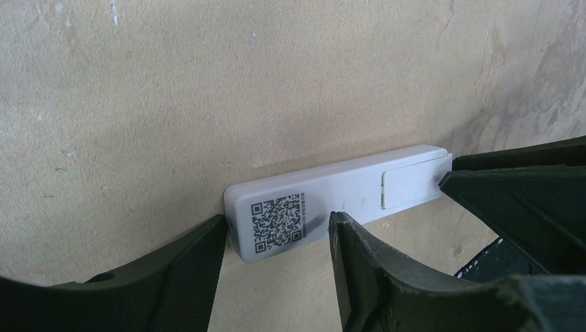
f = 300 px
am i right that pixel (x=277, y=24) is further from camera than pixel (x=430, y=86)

no

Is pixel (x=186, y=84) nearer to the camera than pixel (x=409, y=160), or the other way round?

The closer one is pixel (x=186, y=84).

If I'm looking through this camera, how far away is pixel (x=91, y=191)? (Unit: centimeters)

It's 12.1 centimeters away.

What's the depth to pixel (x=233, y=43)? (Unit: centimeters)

13.7 centimeters, roughly.

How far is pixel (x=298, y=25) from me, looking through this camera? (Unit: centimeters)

Pixel (x=298, y=25) sits about 15.1 centimeters away.

